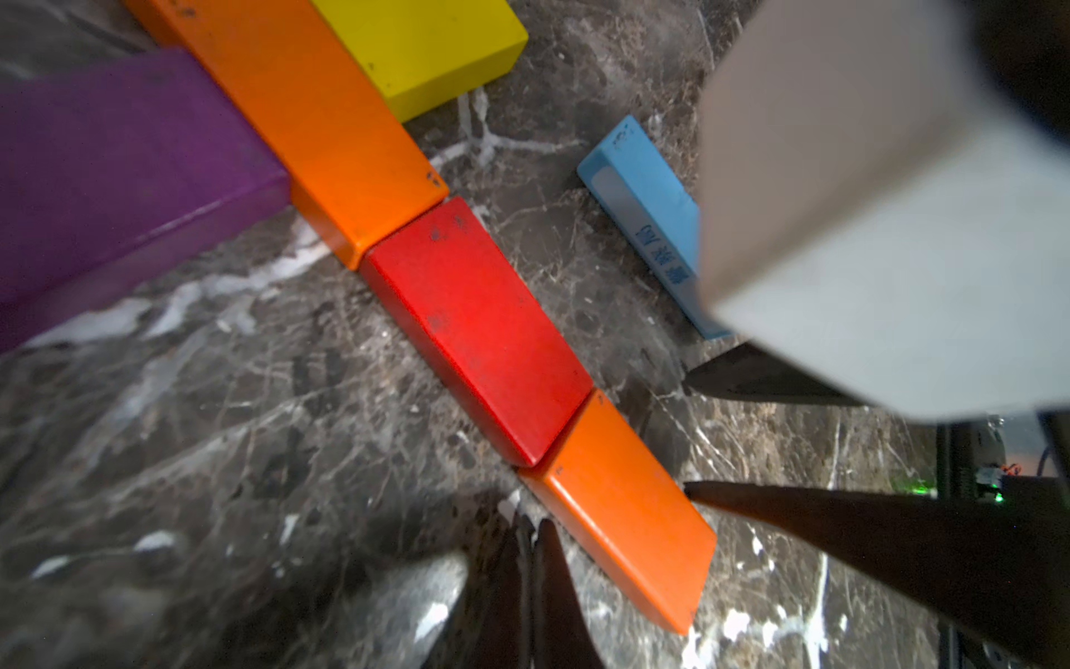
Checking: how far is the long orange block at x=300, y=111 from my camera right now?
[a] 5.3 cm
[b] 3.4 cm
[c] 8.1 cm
[c]
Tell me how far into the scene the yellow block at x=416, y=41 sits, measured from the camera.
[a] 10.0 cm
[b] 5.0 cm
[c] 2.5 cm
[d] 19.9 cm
[a]
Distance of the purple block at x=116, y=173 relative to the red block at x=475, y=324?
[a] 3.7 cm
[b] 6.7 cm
[b]
